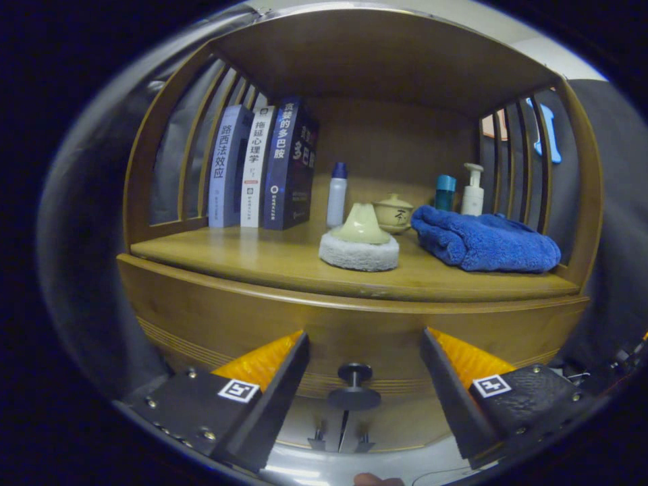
Please identify which of the point at [459, 152] and the point at [523, 229] is nearest the camera. Reply in plain English.
I'd say the point at [523, 229].
folded blue towel visible?
Yep
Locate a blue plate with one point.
I can't tell, because I don't see any blue plate.
Range to the point at [492, 164]? In cm, please. Reply in plain English.
Its depth is about 36.3 cm.
